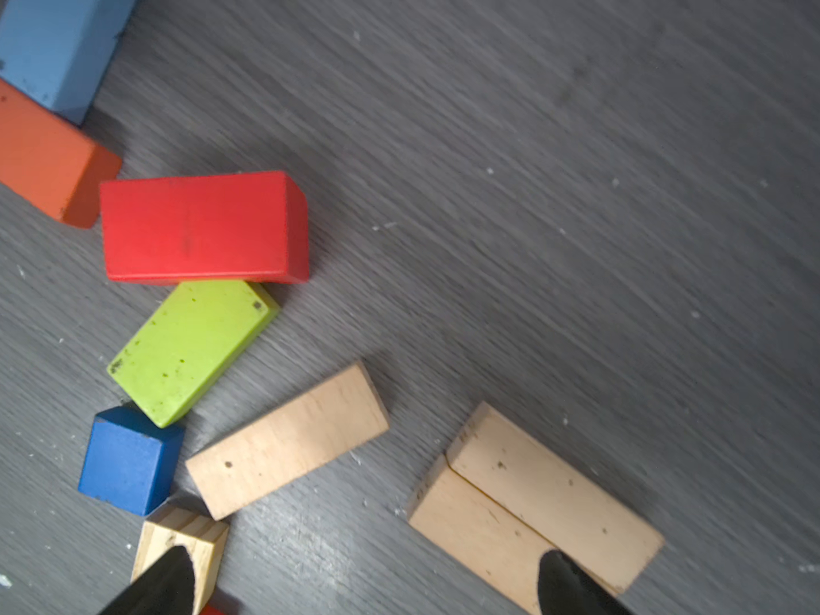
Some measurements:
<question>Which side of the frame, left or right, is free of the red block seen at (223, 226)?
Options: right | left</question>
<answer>right</answer>
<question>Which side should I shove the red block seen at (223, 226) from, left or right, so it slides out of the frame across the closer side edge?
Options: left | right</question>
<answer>right</answer>
